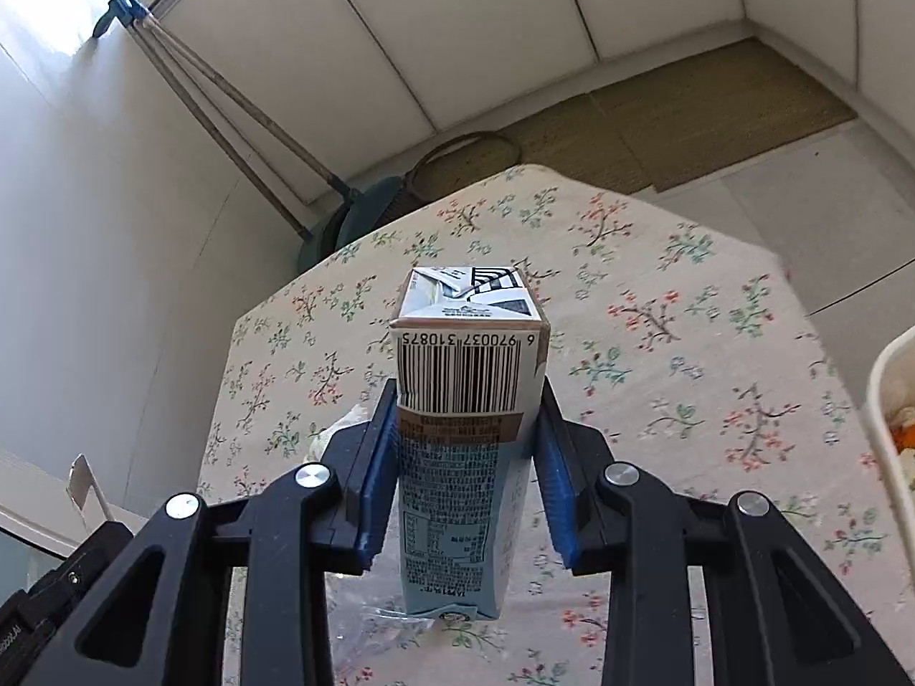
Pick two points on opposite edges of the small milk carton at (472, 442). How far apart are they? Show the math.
Physical span ≈ 3.1 cm
Endpoints: (399, 442), (531, 442)
Apparent span = 531 - 399 = 132 px
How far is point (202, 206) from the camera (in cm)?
75.0
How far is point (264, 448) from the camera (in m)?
0.40
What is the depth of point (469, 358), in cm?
9.1
